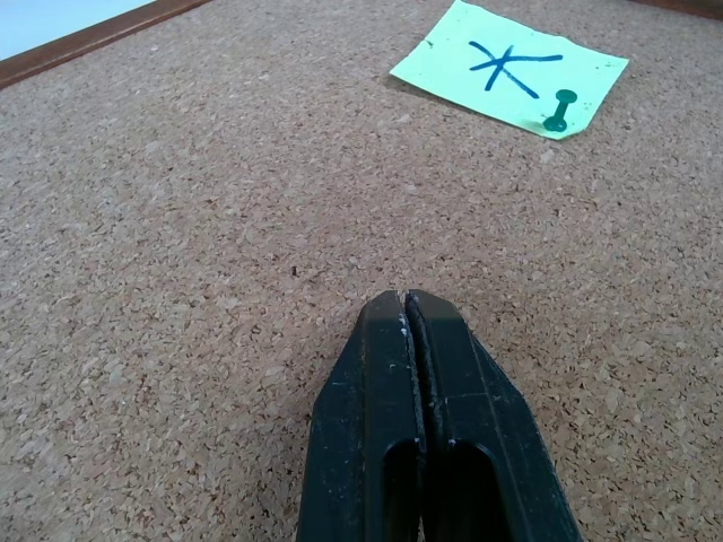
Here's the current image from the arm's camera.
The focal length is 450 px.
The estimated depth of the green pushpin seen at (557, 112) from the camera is 15.7 cm.
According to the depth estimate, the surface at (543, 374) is 10.1 cm from the camera.
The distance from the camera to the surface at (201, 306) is 11.2 cm.
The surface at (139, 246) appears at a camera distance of 12.4 cm.
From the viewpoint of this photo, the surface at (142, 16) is 21.3 cm away.
